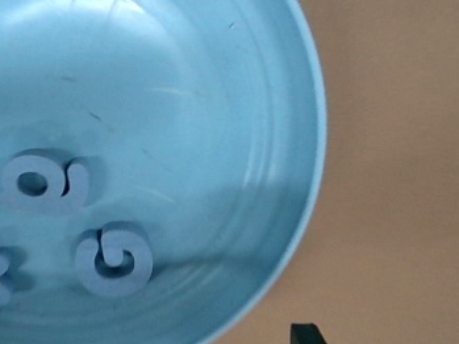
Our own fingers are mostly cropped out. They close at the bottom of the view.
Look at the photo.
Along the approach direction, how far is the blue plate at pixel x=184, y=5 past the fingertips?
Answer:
approximately 30mm
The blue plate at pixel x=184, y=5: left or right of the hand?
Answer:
right
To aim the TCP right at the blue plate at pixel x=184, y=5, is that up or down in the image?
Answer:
up
